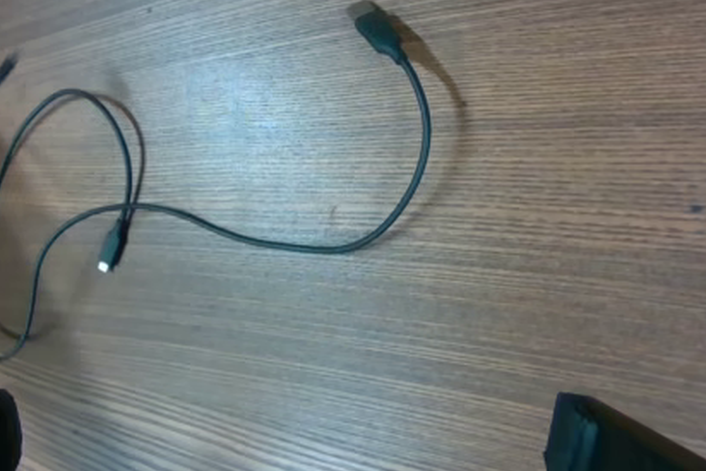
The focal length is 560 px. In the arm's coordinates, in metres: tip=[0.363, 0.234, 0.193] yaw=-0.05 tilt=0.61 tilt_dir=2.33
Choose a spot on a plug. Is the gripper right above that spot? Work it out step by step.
Plug: at (370, 17)
Spot straight below the gripper: (481, 280)
Error right in the picture: about -0.059 m
Error up in the picture: about 0.137 m
Picture right, in the arm's axes = (cos(yaw), sin(yaw)) = (cos(-0.05), sin(-0.05)) = (0.999, -0.050)
Picture up, in the arm's axes = (-sin(yaw), cos(yaw)) = (0.050, 0.999)
Move = error right * picture right + error up * picture up = -0.059 * (0.999, -0.050) + 0.137 * (0.050, 0.999) = (-0.052, 0.140) m
Target = tip + move = (0.363, 0.234) + (-0.052, 0.140) = (0.311, 0.374) m
Length of the move = sqrt((-0.052)^2 + 0.140^2) = 0.149 m
Lined up (within 0.02 m)? 0.149 >= 0.02, so no
